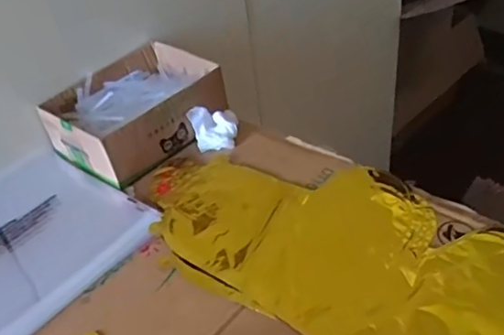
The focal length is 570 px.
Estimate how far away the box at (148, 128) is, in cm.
69.0
